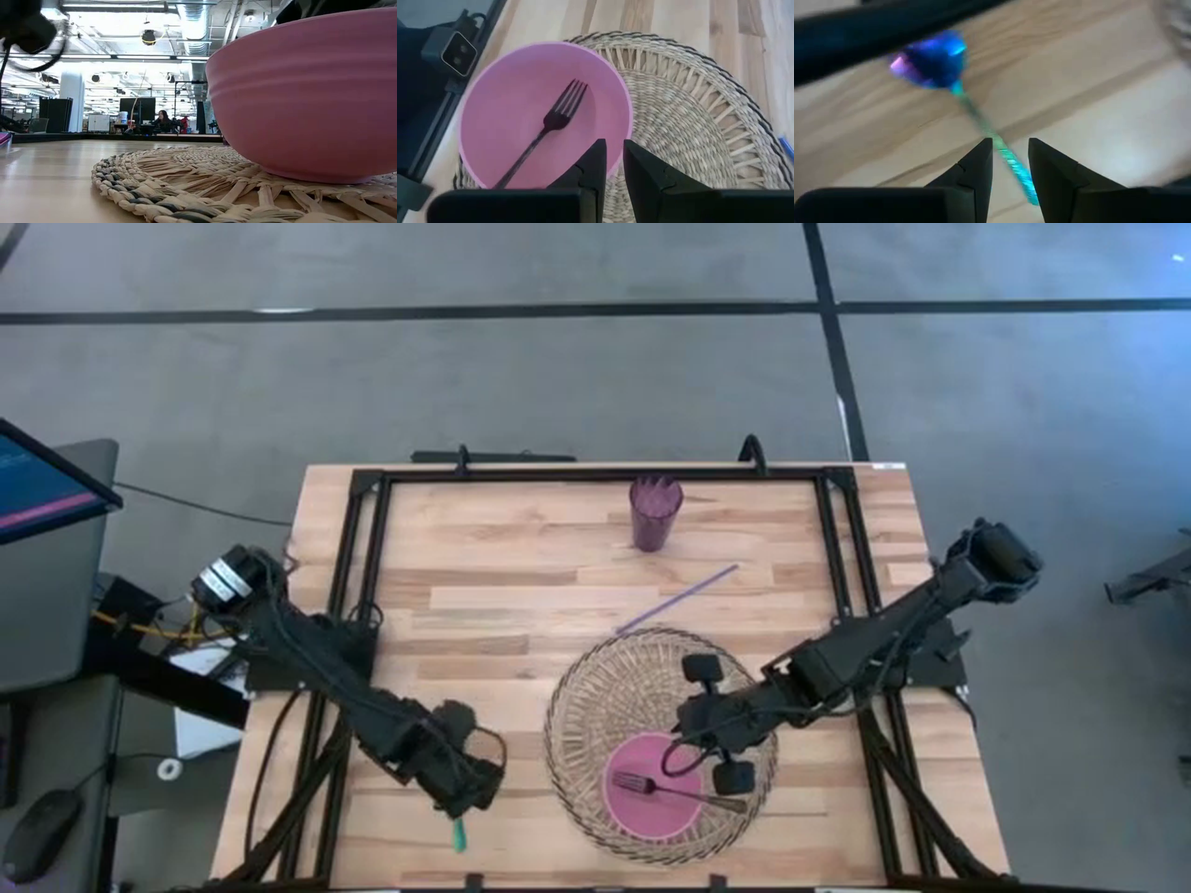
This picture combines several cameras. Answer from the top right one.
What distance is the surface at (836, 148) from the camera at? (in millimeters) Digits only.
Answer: 162
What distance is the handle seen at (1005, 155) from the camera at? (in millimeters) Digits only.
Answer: 199
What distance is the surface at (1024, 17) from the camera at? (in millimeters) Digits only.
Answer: 148
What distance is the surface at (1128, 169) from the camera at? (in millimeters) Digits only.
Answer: 241
